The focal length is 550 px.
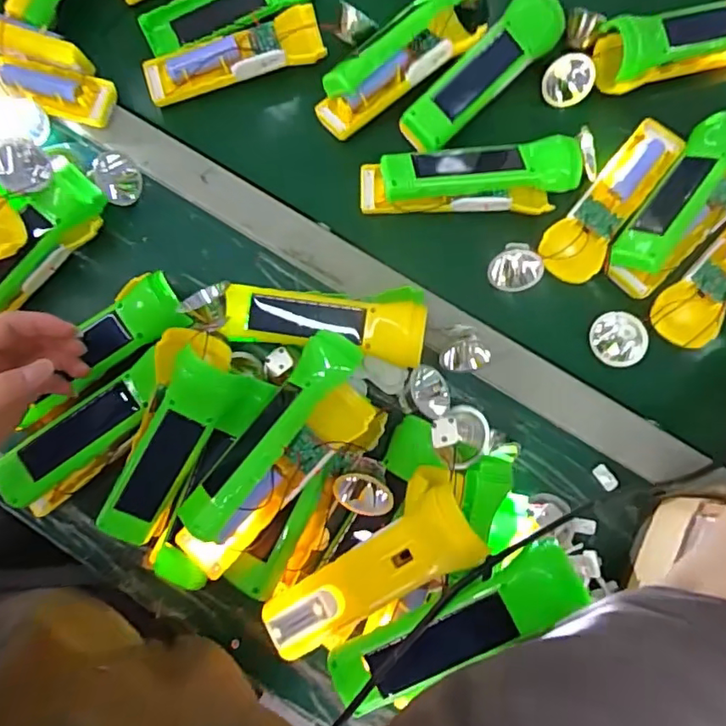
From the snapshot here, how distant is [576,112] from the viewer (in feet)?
1.665

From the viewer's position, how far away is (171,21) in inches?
20.16

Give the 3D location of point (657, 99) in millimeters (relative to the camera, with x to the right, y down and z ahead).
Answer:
(274, -245, 510)

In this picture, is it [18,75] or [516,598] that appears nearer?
[516,598]

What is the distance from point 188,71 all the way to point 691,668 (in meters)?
0.545

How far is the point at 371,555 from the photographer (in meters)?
0.353

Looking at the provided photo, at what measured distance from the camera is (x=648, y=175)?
1.537 feet

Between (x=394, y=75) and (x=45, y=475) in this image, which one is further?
(x=394, y=75)

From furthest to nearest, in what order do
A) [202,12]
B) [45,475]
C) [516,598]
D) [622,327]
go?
[202,12], [622,327], [45,475], [516,598]

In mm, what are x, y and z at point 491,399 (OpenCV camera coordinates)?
(107, 30, 458)

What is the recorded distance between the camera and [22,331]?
36.5 cm

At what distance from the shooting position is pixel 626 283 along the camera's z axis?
0.466m

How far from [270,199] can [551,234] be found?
9.62 inches

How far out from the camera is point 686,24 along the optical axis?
0.481 metres

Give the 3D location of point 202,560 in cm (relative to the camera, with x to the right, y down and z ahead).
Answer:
(-11.4, 14.0, 39.0)

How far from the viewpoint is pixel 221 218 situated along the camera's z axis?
48.5cm

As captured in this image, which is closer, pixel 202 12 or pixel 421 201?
pixel 421 201

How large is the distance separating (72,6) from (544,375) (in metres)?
0.546

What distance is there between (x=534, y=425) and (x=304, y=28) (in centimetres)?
40.1

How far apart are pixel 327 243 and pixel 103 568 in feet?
1.073

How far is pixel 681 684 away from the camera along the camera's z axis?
20.7 cm

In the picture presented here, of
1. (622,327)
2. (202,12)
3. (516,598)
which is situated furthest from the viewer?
(202,12)

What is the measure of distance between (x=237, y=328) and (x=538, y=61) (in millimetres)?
359
